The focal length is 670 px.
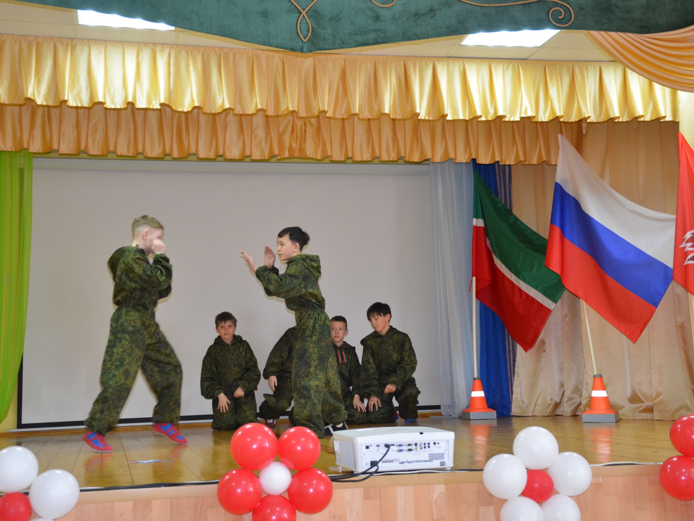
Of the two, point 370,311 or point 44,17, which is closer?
point 44,17

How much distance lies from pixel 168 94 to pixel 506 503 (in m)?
3.42

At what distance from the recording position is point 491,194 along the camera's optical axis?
20.5 feet

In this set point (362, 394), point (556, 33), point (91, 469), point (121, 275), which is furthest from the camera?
point (362, 394)

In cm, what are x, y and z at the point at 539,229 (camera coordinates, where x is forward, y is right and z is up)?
(631, 182, 29)

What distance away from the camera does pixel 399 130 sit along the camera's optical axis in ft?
18.1

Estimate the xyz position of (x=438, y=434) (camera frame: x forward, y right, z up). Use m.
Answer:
(2.85, 0.39, -0.75)

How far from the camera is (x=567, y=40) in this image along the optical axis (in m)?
4.98

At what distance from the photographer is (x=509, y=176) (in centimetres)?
650

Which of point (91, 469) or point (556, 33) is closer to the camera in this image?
point (91, 469)

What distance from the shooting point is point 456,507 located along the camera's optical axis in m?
2.75

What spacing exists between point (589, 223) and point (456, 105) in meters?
1.43

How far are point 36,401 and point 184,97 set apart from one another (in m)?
3.18

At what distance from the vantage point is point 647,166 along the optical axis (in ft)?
18.4

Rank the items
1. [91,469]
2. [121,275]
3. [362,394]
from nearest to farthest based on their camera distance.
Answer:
[91,469]
[121,275]
[362,394]

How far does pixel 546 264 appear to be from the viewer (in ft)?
17.3

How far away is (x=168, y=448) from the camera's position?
408 centimetres

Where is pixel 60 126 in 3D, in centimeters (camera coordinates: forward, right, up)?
(505, -218, 102)

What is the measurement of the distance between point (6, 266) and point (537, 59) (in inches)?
186

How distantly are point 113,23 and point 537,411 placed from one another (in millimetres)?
4715

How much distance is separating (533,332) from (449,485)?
132 inches

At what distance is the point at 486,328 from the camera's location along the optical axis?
6349 millimetres

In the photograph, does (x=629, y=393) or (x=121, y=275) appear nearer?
(x=121, y=275)
